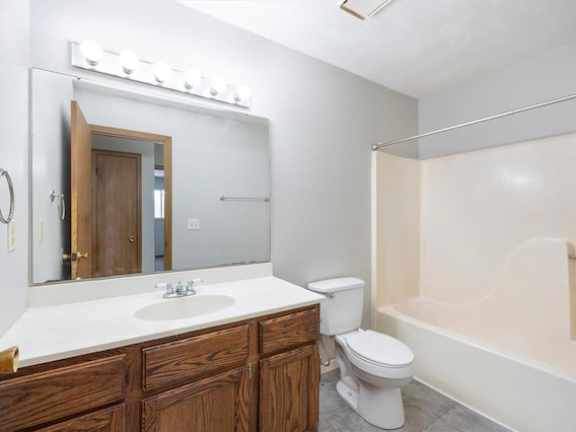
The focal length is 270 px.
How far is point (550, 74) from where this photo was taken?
2117mm

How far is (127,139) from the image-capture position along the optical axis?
1.39m

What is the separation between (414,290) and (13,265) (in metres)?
2.92

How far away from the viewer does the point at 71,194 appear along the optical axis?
4.15ft

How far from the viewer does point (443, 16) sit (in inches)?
67.1

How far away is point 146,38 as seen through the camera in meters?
1.44

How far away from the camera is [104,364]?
863mm

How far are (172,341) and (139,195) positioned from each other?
0.82 m

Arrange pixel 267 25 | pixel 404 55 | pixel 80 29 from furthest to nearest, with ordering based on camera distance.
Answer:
1. pixel 404 55
2. pixel 267 25
3. pixel 80 29

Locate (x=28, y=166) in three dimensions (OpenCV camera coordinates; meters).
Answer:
(-1.15, -0.22, 1.14)

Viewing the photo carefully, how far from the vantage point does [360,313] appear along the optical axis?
81.9 inches

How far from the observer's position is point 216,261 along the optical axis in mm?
1635

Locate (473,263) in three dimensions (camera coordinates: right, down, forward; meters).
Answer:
(1.61, 0.41, 2.44)

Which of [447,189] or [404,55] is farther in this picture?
[447,189]

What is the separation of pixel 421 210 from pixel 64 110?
2.91m

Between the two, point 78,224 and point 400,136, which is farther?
point 400,136

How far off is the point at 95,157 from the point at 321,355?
203 centimetres

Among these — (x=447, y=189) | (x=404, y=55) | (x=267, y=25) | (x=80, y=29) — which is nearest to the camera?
(x=80, y=29)

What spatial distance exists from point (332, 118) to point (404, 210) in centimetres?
116

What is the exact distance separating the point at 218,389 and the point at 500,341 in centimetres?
226

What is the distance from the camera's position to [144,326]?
1.01 meters

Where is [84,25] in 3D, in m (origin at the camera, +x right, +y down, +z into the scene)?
(-1.00, -0.94, 1.28)

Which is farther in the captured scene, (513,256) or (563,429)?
(513,256)
